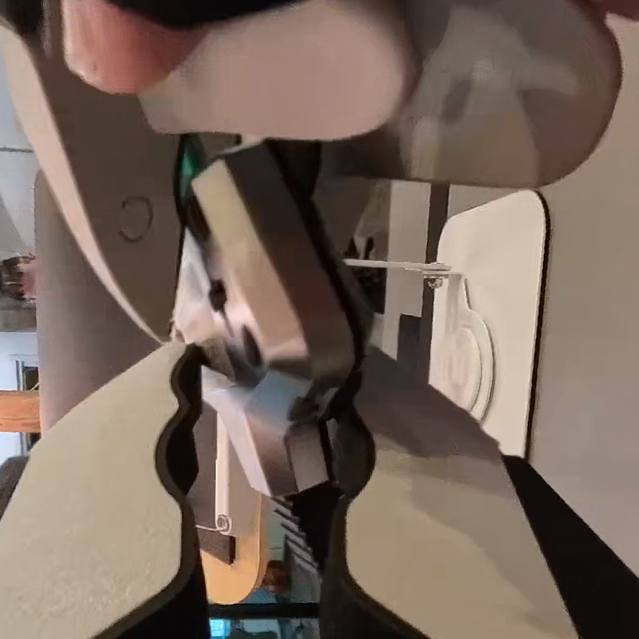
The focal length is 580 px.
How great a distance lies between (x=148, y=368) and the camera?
111 mm

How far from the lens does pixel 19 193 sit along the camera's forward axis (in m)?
4.441

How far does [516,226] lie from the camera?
36.9 centimetres

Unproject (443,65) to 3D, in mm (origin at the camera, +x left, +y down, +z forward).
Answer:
(-16, -34, 88)

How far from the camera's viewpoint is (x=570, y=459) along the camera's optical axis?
30.2 cm

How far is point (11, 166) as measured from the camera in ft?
14.522

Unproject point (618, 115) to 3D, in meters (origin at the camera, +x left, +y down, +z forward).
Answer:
(-0.132, -0.087, 0.289)

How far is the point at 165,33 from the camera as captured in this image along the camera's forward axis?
65 mm

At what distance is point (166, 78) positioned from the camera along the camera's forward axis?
0.253 feet

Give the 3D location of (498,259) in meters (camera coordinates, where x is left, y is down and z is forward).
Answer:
(-0.111, -0.034, 0.389)

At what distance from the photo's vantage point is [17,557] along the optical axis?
0.068 m

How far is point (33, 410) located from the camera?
2666mm
